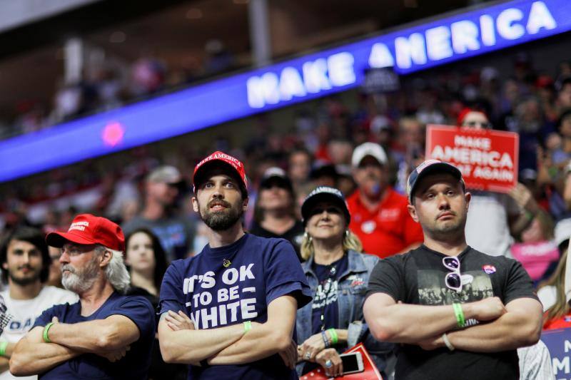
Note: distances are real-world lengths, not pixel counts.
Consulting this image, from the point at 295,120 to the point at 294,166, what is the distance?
9.16 meters

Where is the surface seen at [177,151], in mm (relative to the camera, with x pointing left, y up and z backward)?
(1979, 705, -28062)

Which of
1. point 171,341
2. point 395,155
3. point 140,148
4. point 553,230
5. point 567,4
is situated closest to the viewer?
point 171,341

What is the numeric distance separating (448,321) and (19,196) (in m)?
25.7

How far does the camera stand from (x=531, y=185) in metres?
13.3

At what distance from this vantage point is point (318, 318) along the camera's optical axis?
26.9 feet

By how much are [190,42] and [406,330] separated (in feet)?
104

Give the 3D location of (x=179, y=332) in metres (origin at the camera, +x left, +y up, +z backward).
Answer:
(0.47, -0.63, -6.73)

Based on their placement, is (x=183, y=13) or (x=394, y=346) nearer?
(x=394, y=346)

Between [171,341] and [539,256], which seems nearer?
[171,341]

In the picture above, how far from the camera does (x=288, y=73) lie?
2319cm

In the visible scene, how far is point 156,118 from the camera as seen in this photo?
2675 cm

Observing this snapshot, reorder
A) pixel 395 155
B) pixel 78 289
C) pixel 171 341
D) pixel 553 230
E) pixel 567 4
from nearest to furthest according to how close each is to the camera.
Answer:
pixel 171 341, pixel 78 289, pixel 553 230, pixel 567 4, pixel 395 155

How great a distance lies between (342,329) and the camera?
8016mm

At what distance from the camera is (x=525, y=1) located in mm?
17219

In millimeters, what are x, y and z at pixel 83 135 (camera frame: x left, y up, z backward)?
(3707, 997, -28187)

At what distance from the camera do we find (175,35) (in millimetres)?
36250

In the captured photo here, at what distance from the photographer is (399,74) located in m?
20.8

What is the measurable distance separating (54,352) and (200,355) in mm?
1178

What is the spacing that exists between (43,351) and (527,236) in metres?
5.61

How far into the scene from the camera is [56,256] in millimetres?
10937

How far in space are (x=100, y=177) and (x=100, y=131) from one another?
1.93 meters

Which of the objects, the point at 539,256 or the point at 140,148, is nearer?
the point at 539,256
